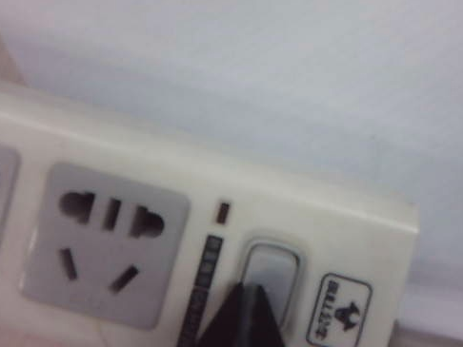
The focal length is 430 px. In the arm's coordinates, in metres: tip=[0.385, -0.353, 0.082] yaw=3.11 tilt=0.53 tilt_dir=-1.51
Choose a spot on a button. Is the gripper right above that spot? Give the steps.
Button: pixel (268, 273)
Spot straight below the gripper: (253, 280)
Error right in the image: about 0.003 m
Error up in the image: about 0.001 m
Image right, in the arm's axes = (cos(yaw), sin(yaw)) = (cos(3.11), sin(3.11)) = (-1.000, 0.032)
Image up, in the arm's axes = (-sin(yaw), cos(yaw)) = (-0.032, -1.000)
Move = error right * image right + error up * image up = 0.003 * (-1.000, 0.032) + 0.001 * (-0.032, -1.000) = (-0.003, -0.001) m
Goal = tip + move = (0.385, -0.353) + (-0.003, -0.001) = (0.382, -0.354) m
Distance to move = sqrt((-0.003)^2 + (-0.001)^2) = 0.003 m
Lined up (within 0.02 m)? 0.003 < 0.02, so yes
